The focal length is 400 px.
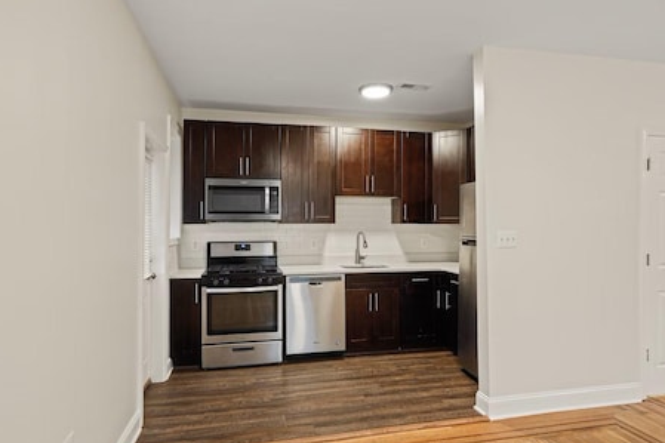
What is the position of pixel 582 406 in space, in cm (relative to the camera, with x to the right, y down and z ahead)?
(183, 136, 294)

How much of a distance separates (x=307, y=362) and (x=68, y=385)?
265cm

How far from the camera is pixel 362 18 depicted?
2.46 metres

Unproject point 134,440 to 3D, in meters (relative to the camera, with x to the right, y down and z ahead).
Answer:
(-1.23, 1.36, 2.40)

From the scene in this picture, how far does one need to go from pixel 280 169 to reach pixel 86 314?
282 cm

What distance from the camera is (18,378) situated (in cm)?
123

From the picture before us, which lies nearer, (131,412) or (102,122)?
(102,122)

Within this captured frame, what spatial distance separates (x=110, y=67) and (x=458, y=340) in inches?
141

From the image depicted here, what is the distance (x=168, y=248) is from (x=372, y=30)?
2473 millimetres

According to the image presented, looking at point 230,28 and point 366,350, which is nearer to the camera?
point 230,28

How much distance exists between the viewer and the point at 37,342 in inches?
52.7

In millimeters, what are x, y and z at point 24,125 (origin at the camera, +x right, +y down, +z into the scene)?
(-998, -309, 1277)

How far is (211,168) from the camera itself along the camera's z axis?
4.14 meters

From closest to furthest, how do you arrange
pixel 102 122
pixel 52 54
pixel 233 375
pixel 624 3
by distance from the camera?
pixel 52 54 → pixel 102 122 → pixel 624 3 → pixel 233 375

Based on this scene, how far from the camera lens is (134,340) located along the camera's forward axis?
2479 millimetres

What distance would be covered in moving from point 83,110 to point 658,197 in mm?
3893

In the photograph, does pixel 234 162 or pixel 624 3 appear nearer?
pixel 624 3

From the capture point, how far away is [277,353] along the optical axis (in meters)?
3.88

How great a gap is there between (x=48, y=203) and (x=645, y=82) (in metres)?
3.96

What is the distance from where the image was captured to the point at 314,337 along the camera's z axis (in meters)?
4.00

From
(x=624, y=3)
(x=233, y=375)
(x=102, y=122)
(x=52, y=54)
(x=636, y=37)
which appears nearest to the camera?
(x=52, y=54)

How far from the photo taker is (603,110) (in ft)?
10.1

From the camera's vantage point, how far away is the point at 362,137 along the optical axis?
4561mm
